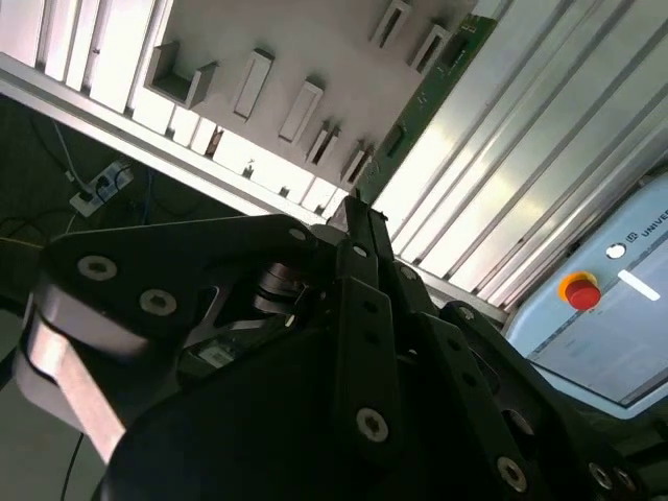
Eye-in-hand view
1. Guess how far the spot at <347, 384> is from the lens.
71 mm
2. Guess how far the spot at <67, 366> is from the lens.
73 mm
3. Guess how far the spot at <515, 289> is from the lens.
463 mm
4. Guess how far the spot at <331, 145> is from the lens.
355 mm
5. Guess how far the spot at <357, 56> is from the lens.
337 mm
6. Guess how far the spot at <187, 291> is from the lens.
80 mm
